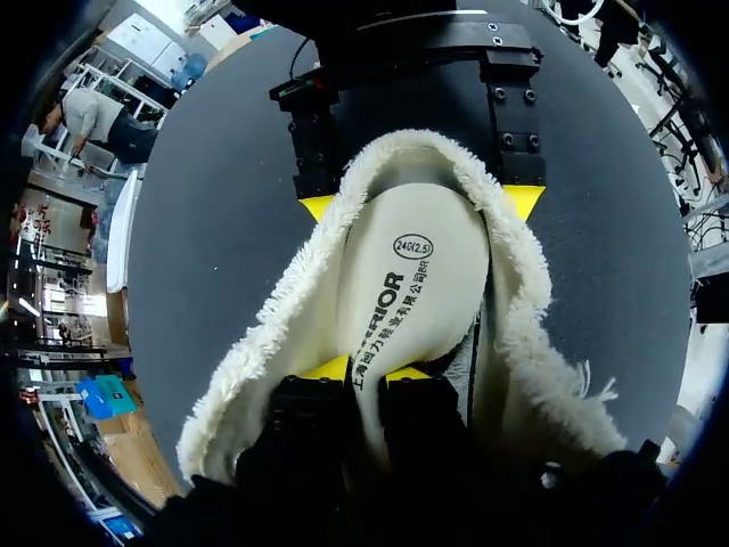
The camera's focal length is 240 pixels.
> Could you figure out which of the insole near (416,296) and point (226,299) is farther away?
point (226,299)
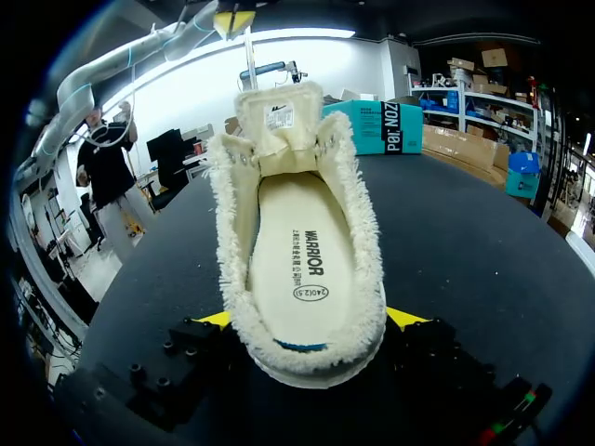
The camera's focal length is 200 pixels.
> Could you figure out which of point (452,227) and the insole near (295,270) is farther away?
point (452,227)
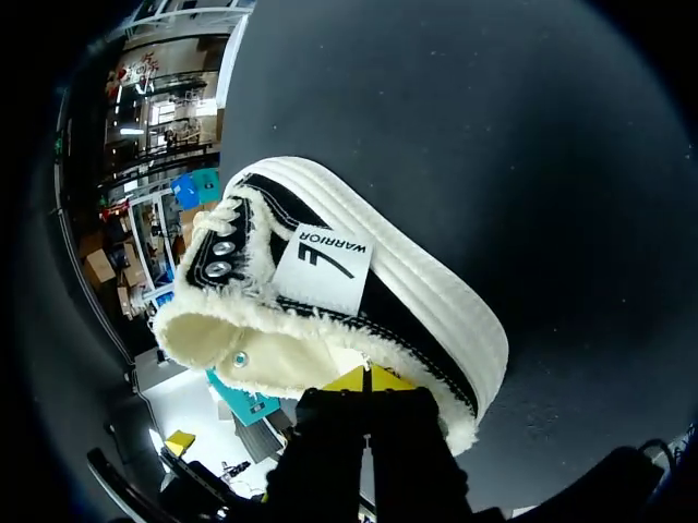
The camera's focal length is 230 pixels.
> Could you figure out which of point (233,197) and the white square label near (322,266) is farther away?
point (233,197)
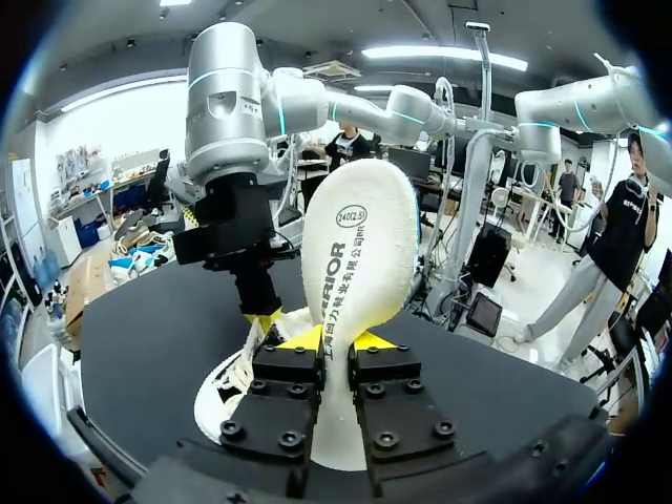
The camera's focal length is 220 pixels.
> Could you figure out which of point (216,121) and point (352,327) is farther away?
point (216,121)
